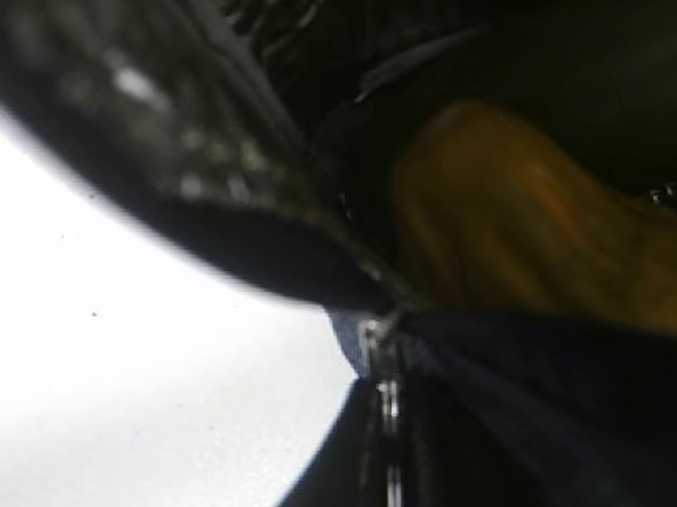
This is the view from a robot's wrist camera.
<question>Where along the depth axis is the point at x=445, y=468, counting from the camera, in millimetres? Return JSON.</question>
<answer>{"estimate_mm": 88}</answer>
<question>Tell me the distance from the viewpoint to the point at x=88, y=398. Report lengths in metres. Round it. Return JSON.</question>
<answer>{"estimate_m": 0.20}</answer>
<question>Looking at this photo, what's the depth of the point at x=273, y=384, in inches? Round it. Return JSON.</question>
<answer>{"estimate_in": 8}</answer>
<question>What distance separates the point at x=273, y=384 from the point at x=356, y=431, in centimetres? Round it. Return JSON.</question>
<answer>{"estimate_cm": 10}</answer>
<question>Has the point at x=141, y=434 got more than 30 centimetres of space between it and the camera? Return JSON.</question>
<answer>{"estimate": false}</answer>
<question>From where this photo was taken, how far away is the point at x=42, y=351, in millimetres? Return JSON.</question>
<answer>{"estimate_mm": 207}</answer>
